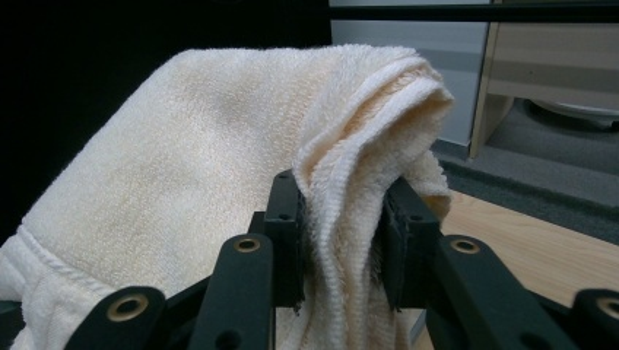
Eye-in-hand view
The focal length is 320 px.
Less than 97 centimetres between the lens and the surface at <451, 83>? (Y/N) N
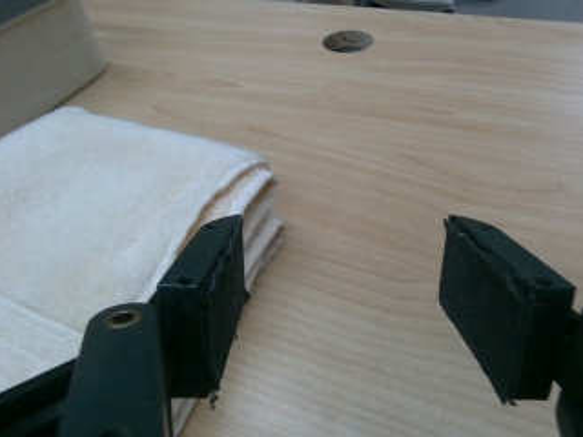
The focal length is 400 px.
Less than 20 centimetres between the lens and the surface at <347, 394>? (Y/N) Y
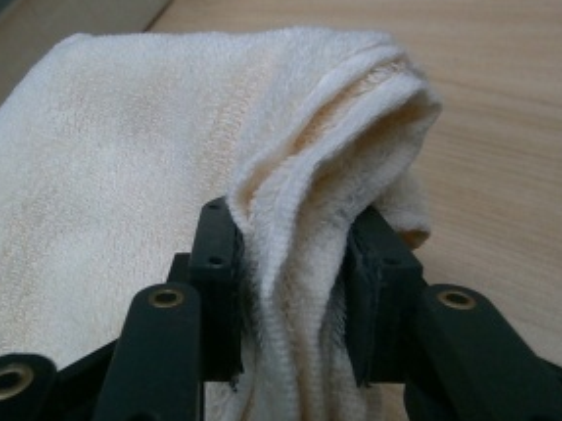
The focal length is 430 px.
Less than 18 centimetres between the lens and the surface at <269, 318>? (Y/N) Y
